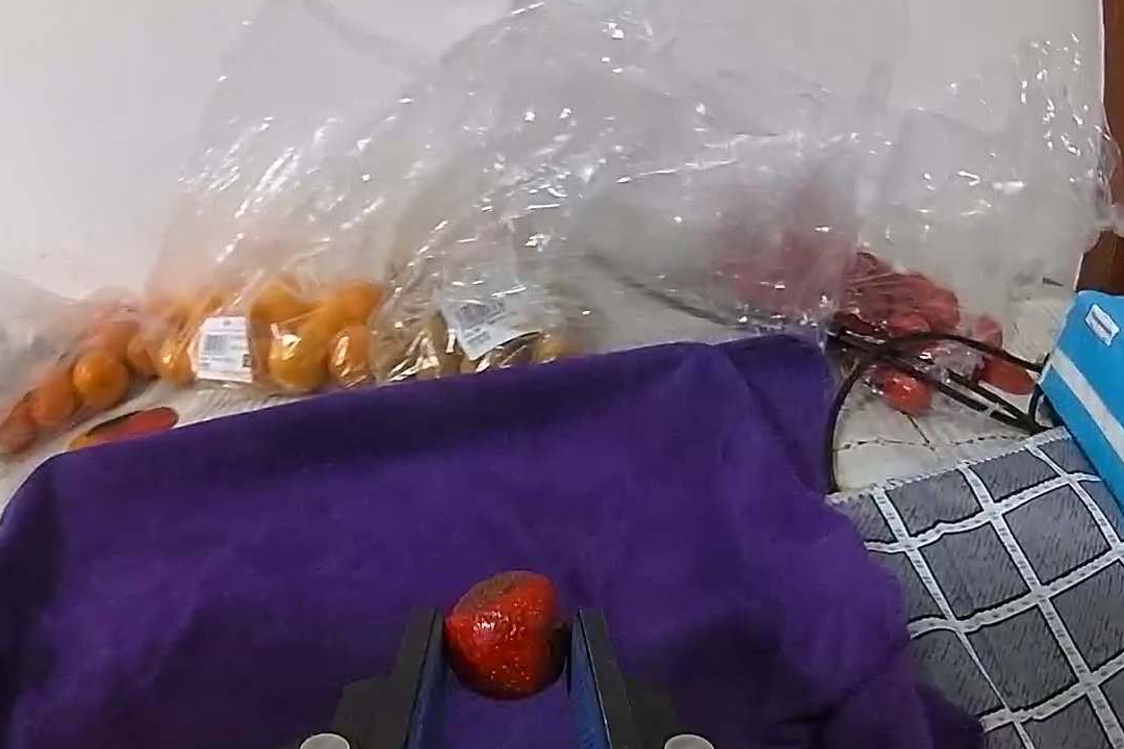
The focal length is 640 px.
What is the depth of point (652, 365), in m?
0.247
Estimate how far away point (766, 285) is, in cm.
25.7
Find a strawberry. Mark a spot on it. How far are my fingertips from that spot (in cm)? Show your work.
Where the fingertips would meet: at (511, 643), depth ≈ 12.9 cm
Strawberry: at (503, 635), depth ≈ 10.7 cm
Forward = object depth - fingertip depth = 10.7 - 12.9 = -2.2 cm
Right of the fingertips ≈ -0.2 cm
Down from the fingertips ≈ -0.8 cm
Straight-line distance = sqrt(forward^2 + right^2 + down^2) = sqrt((-2.2)^2 + (-0.2)^2 + (-0.8)^2) = 2.3 cm
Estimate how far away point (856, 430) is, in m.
0.247
